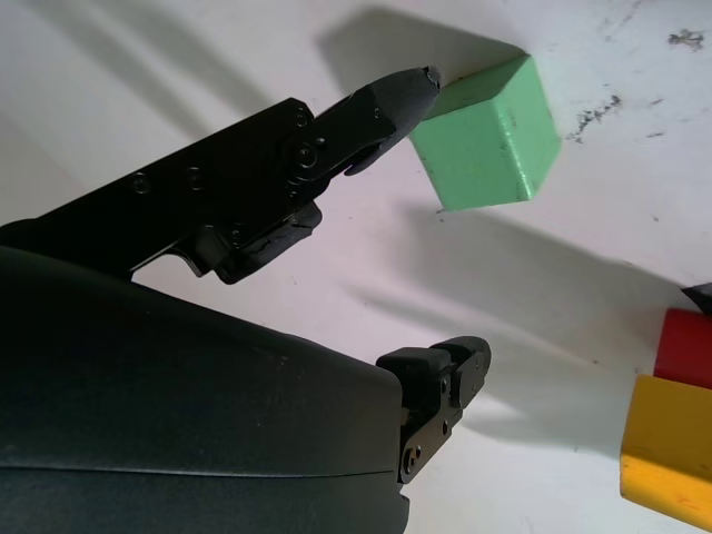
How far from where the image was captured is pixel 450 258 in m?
0.316

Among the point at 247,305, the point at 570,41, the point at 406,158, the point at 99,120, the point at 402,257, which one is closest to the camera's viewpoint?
the point at 570,41

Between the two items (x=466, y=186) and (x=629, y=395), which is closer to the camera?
(x=466, y=186)

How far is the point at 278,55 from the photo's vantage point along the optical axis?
279 millimetres

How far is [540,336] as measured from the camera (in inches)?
12.56

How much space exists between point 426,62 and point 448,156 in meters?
0.063

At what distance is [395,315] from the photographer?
1.350ft

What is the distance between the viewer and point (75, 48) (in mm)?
412

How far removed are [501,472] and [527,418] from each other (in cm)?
15.2

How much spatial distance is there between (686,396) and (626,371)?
0.097 metres

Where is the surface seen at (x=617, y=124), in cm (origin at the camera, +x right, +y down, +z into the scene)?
(11.4, -6.5, 19.5)

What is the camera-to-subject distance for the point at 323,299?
1.547 ft

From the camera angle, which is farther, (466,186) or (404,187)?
(404,187)

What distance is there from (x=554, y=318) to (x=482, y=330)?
0.067m

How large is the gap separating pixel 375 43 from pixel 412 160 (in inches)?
2.80

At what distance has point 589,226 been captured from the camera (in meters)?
0.237

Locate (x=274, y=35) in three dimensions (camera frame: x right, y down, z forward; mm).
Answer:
(-57, -145, 269)

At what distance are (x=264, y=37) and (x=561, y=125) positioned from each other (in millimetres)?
188

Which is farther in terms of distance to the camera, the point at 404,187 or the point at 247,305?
the point at 247,305

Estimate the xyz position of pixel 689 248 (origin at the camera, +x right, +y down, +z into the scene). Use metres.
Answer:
(0.160, -0.010, 0.214)

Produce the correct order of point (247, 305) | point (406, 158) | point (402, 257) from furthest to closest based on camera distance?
1. point (247, 305)
2. point (402, 257)
3. point (406, 158)

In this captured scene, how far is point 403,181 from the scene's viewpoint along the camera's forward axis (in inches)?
11.49

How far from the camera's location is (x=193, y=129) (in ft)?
1.281
